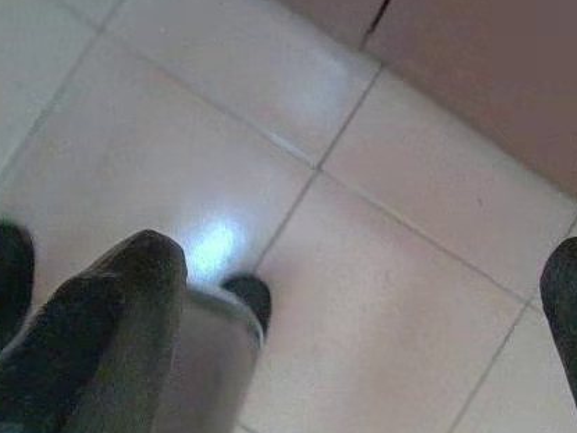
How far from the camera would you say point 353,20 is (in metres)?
0.561

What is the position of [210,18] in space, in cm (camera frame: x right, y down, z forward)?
(-8.8, -22.4, 64.6)

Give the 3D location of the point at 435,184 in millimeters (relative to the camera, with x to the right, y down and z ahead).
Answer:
(174, -38, 655)

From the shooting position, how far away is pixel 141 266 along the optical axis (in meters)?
0.085

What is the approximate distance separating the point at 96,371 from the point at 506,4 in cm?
40.5

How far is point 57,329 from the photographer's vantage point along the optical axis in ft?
0.219

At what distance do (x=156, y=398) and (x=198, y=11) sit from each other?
2.037 feet

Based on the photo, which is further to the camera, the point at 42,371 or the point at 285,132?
the point at 285,132

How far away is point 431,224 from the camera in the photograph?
65.5 cm

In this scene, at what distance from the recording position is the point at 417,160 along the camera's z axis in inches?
25.75

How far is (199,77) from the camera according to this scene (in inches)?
25.42

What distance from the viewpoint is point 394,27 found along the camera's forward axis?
516mm

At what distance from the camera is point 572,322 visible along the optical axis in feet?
0.289

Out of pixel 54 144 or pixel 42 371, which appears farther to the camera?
pixel 54 144

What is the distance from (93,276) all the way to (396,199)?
596 mm

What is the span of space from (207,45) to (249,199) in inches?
7.14

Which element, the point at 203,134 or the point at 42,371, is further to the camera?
the point at 203,134

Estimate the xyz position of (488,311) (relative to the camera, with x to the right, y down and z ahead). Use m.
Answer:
(0.239, 0.113, 0.656)

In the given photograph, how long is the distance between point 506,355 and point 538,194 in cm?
19.7

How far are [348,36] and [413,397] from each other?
0.418 meters

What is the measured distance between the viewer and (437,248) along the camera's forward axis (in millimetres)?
655
